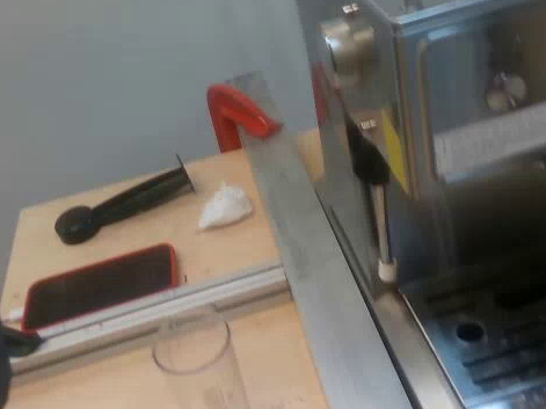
If this photo were rotated a full 360 degrees, would the white crumpled tissue end up to the right or left of the red-cased phone? Format: JSON
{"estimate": "right"}

From the camera's viewpoint, should the round knob be moved right or left to close the sideways gap to the red clamp? Format: JSON
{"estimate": "left"}

If the left and right halves of the photo were swapped, would the red-cased phone end up in the left half? Format: JSON
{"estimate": "no"}

To guard the thin steam wand against a sideways collision with the red clamp, on which side of the thin steam wand should a bumper go, right or left? Format: JSON
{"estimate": "left"}

